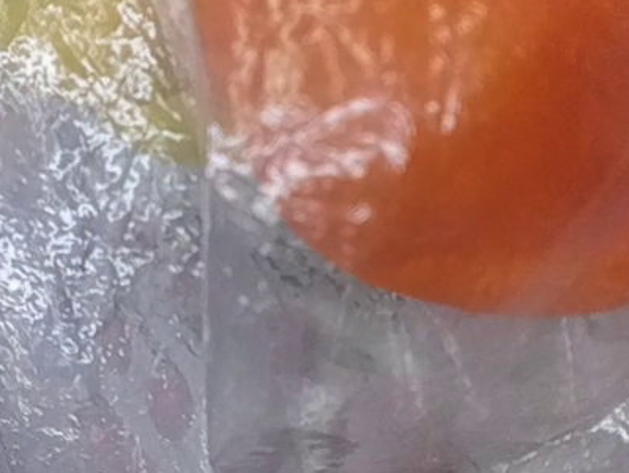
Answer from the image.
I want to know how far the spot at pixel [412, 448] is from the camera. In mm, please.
104 millimeters
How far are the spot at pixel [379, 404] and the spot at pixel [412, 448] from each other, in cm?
1.2 centimeters
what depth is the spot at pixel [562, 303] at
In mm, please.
91 millimeters
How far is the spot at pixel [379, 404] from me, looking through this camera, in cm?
11.1 centimeters
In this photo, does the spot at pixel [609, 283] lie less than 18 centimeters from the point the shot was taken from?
yes
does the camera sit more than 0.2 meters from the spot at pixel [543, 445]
no
